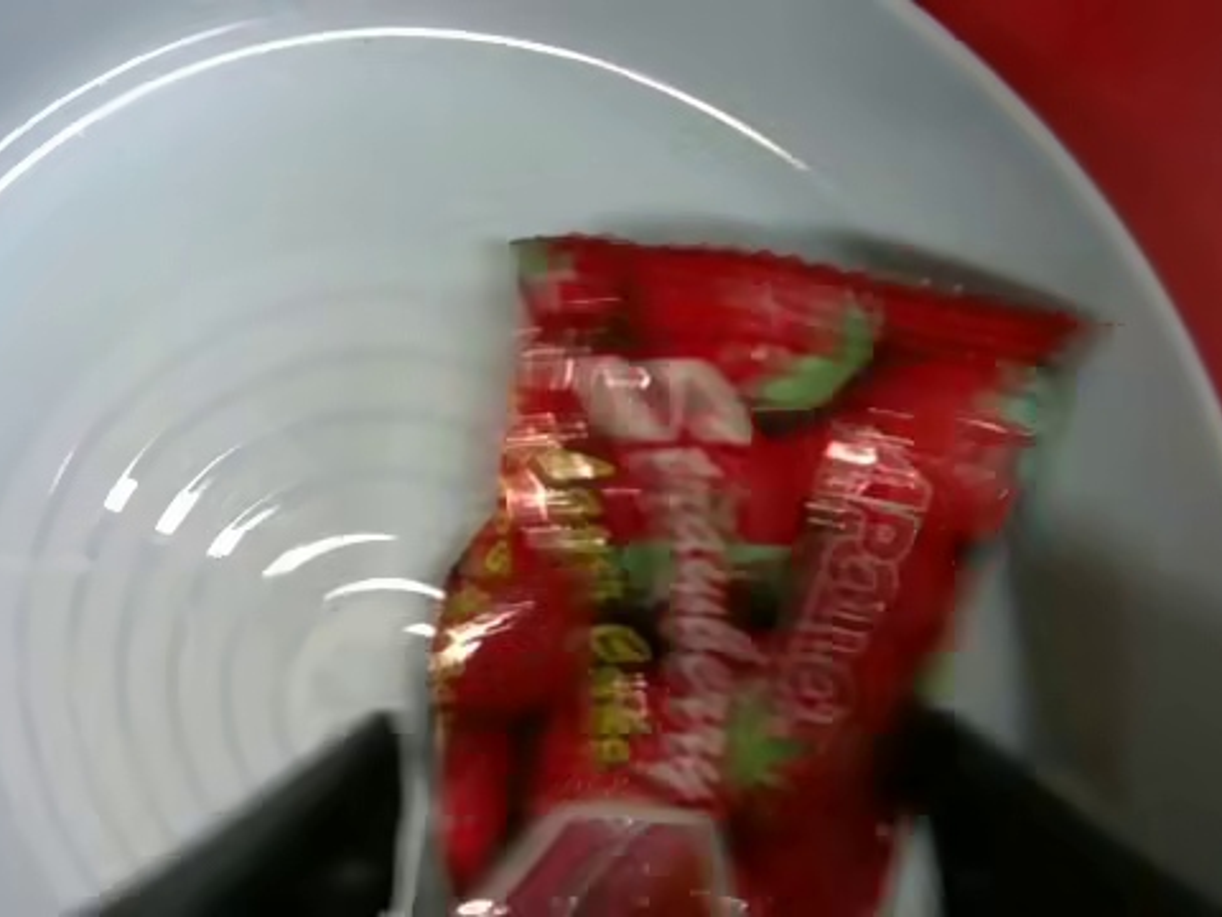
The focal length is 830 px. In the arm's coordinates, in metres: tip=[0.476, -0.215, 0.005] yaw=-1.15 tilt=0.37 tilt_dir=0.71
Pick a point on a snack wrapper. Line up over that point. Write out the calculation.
Snack wrapper: pixel (775, 431)
Spot straight below the gripper: (662, 753)
Error right in the image ≈ 0.012 m
Error up in the image ≈ 0.037 m
Image right, in the arm's axes = (cos(yaw), sin(yaw)) = (cos(-1.15), sin(-1.15)) = (0.408, -0.913)
Image up, in the arm's axes = (-sin(yaw), cos(yaw)) = (0.913, 0.408)
Move = error right × image right + error up × image up = 0.012 × (0.408, -0.913) + 0.037 × (0.913, 0.408) = (0.039, 0.004) m
New position = tip + move = (0.476, -0.215) + (0.039, 0.004) = (0.515, -0.211) m
Length of the move = √(0.039² + 0.004²) = 0.039 m
Lined up already (within 0.02 m)? 0.039 ≥ 0.02, so no
